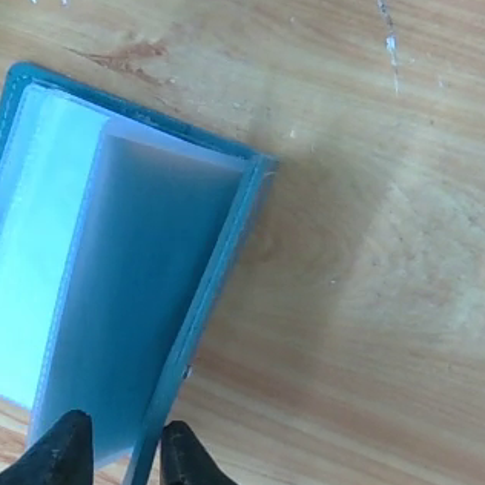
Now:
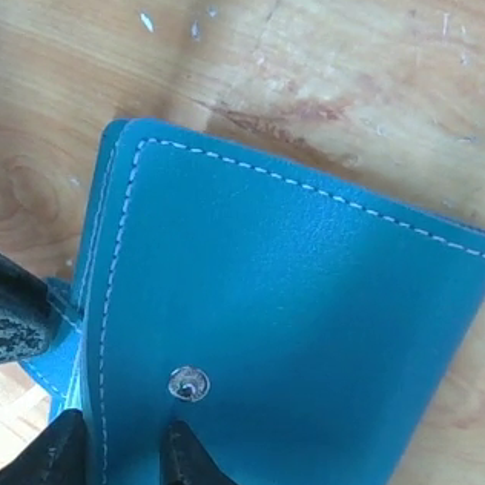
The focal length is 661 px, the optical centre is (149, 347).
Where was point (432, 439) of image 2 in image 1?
[246, 273]
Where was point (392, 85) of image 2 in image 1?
[193, 29]
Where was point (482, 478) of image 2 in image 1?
[281, 295]
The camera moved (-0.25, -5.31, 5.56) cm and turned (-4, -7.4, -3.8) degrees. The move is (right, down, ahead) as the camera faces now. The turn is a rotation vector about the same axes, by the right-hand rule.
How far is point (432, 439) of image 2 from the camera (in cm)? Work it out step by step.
Match in image 1: (246, 273)
Lens distortion: small
Without the rotation = (246, 273) rotated by (4, 7.4, 3.8) degrees = (343, 233)
Shift in y = 233 − 439 = -206 px
Pixels from centre = 233 − 347 = -114 px
Depth = (focal length × move down − pixels from centre × move ahead) ÷ shift = (661 × (-5.31) − (-114) × 5.56) ÷ (-206) = (-3509.91 − (-633.84)) ÷ (-206) = -2876.07 ÷ (-206) = 14.0 cm
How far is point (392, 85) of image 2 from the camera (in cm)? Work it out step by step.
Match in image 1: (193, 29)
Lens distortion: small
Without the rotation = (193, 29) rotated by (4, 7.4, 3.8) degrees = (307, -30)
Shift in y = -30 − 85 = -115 px
Pixels from centre = -30 − 347 = -377 px
Depth = (focal length × move down − pixels from centre × move ahead) ÷ shift = (661 × (-5.31) − (-377) × 5.56) ÷ (-115) = (-3509.91 − (-2096.12)) ÷ (-115) = -1413.79 ÷ (-115) = 12.3 cm
